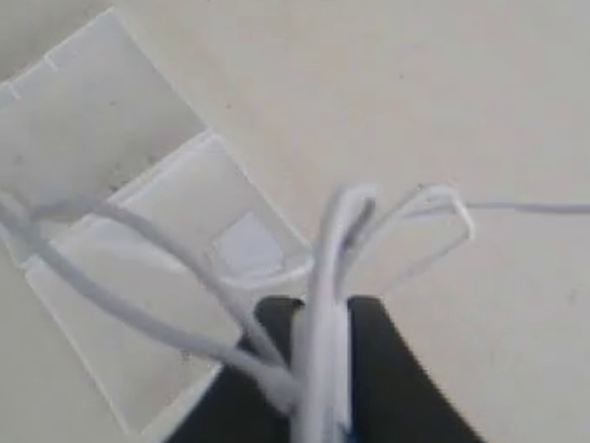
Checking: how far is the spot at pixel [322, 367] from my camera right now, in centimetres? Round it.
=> 10 centimetres
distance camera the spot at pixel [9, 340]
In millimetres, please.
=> 409 millimetres
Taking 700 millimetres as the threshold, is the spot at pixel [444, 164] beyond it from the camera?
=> no
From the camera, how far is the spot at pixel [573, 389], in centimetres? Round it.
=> 37 centimetres
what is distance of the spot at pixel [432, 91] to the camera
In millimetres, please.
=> 421 millimetres
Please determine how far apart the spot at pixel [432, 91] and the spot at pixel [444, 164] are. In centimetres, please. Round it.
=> 4 centimetres
